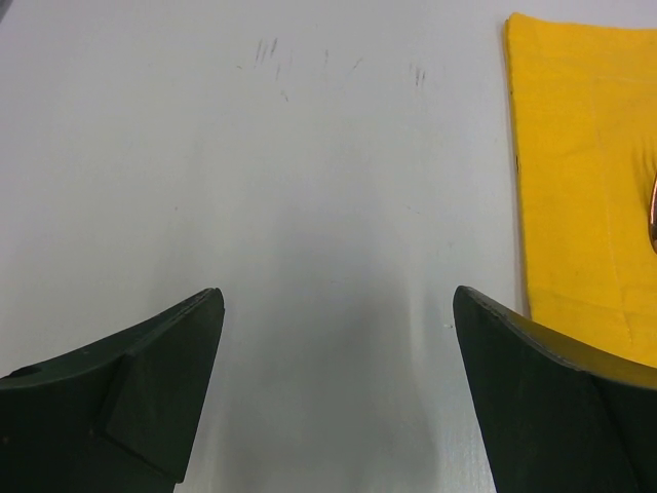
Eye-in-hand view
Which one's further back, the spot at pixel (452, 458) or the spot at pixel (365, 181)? spot at pixel (365, 181)
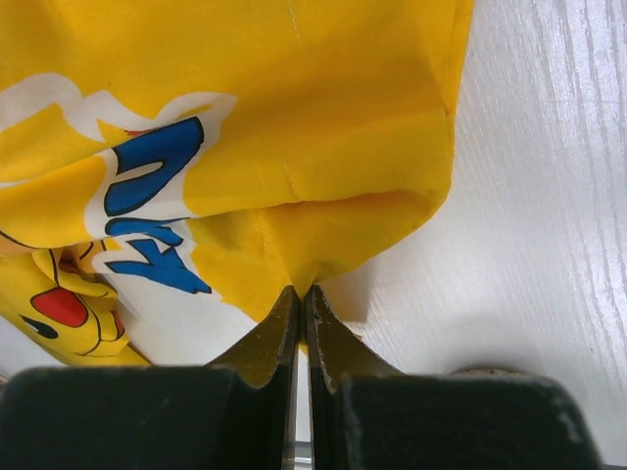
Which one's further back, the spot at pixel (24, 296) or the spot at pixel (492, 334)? spot at pixel (24, 296)
